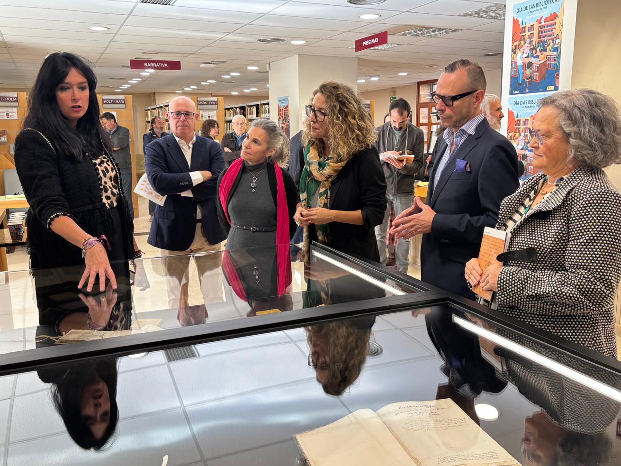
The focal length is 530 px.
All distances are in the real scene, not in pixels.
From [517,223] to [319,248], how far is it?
0.86m

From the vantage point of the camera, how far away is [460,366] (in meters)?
1.12

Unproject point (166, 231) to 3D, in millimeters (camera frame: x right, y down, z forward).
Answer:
(-989, -14, 3664)

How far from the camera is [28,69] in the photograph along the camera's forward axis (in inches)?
426

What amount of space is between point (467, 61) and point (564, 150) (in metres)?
0.96

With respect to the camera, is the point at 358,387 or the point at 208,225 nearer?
the point at 358,387

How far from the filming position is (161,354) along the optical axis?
116 centimetres

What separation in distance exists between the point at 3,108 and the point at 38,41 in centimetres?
255

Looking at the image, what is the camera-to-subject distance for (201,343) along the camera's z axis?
4.01ft

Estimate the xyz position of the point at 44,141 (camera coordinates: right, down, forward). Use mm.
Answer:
(-921, -316, 1855)

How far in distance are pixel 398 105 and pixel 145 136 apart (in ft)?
14.3

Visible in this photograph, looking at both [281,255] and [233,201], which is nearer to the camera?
[281,255]

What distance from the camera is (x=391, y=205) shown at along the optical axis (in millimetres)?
6093

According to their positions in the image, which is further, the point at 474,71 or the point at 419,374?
the point at 474,71

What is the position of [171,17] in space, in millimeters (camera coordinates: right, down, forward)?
(-1609, -2502, 6140)

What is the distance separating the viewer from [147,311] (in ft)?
4.83

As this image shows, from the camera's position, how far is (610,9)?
14.7 feet

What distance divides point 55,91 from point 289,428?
1.60 meters

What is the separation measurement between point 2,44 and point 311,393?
8.58 meters

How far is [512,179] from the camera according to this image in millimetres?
2110

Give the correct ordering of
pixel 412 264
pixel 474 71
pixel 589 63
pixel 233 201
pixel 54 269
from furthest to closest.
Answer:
pixel 412 264 > pixel 589 63 > pixel 233 201 > pixel 474 71 > pixel 54 269

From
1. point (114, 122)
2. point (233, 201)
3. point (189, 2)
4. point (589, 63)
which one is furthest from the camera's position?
point (114, 122)

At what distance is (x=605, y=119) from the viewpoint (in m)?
1.50
